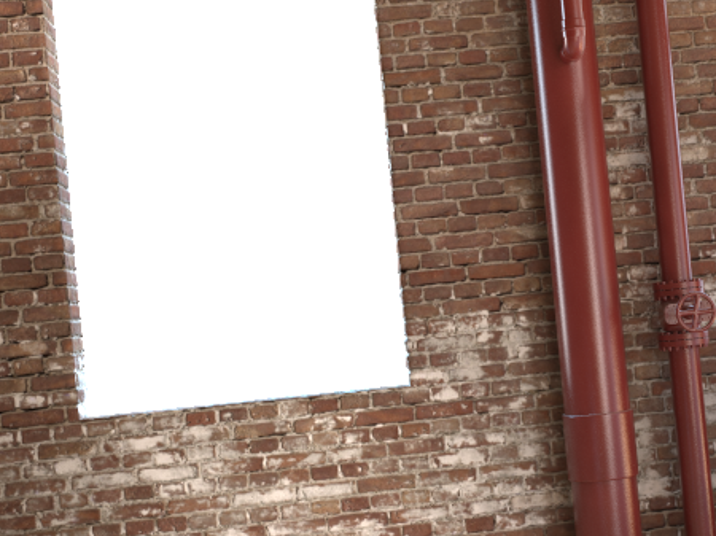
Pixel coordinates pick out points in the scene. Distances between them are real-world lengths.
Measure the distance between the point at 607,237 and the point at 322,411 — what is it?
1.31 meters

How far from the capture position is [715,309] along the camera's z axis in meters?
5.15

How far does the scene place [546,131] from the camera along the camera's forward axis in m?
5.36

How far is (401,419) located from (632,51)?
175 centimetres

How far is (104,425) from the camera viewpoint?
5.55 metres

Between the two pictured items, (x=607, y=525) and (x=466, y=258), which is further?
(x=466, y=258)

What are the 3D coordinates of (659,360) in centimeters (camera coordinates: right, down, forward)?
(122, 37, 558)

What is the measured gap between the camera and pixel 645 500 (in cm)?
555

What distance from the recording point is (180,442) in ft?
18.2

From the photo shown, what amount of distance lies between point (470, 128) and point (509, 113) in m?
0.17

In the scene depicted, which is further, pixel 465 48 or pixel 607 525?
pixel 465 48

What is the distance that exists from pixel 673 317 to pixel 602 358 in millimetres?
315

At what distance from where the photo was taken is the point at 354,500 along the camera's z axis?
5550mm

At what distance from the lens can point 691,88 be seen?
563cm

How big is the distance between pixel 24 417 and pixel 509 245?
6.57ft

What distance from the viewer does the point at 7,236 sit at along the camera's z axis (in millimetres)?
5581

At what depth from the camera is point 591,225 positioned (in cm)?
529

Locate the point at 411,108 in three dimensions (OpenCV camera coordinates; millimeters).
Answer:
(215, -634, 5612)

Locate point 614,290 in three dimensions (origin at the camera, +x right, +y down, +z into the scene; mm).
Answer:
(990, 86, 5326)

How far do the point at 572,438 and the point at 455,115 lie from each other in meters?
1.37

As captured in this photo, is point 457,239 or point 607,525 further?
point 457,239
